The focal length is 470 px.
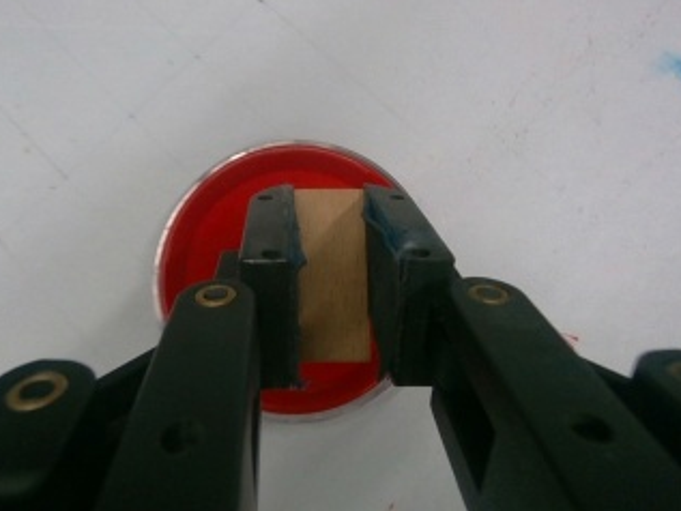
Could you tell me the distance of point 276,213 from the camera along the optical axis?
0.10m

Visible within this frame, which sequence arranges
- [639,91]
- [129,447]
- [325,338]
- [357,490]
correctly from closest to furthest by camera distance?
[129,447]
[325,338]
[357,490]
[639,91]

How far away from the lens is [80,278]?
0.14 meters

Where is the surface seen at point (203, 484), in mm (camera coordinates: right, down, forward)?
(-14, 23, 45)

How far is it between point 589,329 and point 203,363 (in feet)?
0.41

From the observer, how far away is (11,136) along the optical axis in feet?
0.49

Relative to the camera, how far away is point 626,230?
5.84 inches

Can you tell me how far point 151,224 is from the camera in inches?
5.73

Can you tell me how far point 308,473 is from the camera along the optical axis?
135mm

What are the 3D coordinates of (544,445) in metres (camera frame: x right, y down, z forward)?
(0.022, 0.020, 0.052)

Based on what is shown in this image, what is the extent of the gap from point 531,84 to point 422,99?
0.117 ft

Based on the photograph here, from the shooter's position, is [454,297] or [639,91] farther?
[639,91]

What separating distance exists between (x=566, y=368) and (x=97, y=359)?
5.10 inches

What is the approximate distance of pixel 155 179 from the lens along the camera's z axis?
0.15 meters

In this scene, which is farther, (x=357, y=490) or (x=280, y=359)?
(x=357, y=490)

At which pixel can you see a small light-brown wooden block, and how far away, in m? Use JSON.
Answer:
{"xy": [334, 278], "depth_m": 0.100}

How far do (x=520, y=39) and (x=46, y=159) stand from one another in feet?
0.54

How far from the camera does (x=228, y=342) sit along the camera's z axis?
0.07 m
